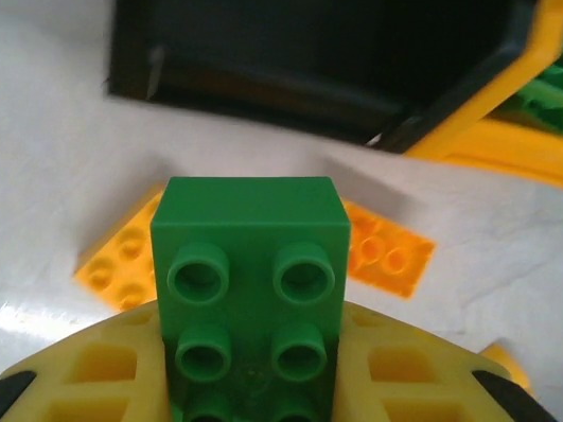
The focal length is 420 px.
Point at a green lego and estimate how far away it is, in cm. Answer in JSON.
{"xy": [251, 249], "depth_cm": 6.8}
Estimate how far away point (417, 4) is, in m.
0.167
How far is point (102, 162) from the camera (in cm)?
17.2
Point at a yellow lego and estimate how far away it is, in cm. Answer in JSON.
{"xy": [390, 257], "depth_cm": 19.6}
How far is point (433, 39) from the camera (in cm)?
15.3
